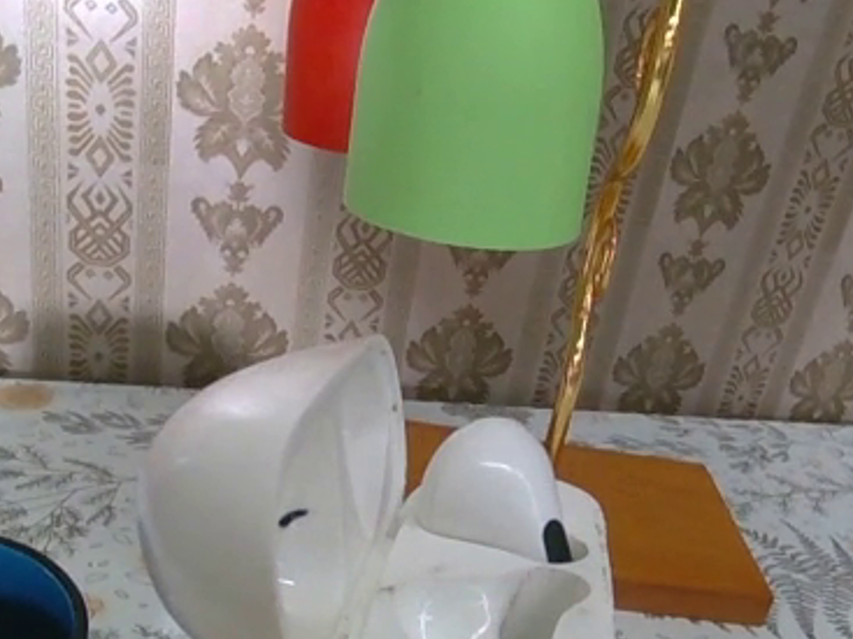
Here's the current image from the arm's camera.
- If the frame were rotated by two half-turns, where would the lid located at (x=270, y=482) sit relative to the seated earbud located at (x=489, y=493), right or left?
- Left
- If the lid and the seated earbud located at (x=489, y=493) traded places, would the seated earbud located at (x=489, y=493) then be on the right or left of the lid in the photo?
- Left
